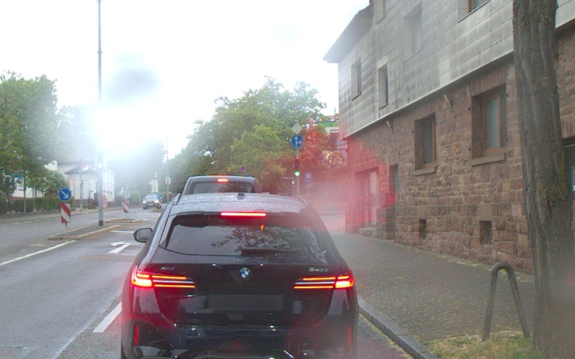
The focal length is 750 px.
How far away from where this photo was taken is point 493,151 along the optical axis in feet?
49.1

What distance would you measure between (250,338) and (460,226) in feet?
37.2

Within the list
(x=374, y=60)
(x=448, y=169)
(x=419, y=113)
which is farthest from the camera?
(x=374, y=60)

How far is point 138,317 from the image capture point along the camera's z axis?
17.1 ft

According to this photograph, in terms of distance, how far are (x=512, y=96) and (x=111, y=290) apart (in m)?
10.2

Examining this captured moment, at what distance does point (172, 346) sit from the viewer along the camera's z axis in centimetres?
518

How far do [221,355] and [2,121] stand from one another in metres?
52.7

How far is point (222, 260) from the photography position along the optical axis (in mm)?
5254

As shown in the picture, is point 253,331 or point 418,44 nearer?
point 253,331

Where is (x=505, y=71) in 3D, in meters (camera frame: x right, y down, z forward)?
(3.92, -1.85, 13.82)

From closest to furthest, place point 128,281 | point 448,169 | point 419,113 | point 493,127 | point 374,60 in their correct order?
point 128,281
point 493,127
point 448,169
point 419,113
point 374,60

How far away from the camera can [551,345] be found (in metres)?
5.84

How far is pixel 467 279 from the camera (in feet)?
40.6

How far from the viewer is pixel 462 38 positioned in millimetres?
15177

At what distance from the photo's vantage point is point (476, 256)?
49.8 feet

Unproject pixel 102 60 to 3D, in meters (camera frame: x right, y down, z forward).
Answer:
(-7.92, -4.85, 31.74)

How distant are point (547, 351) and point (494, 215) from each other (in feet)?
28.4

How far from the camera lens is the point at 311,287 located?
5.32m

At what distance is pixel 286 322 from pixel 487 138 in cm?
1106

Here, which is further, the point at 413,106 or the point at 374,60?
the point at 374,60

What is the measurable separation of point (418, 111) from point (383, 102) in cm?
279

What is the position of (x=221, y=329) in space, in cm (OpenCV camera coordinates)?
(-46, 100, 520)

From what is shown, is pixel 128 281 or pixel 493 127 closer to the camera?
pixel 128 281
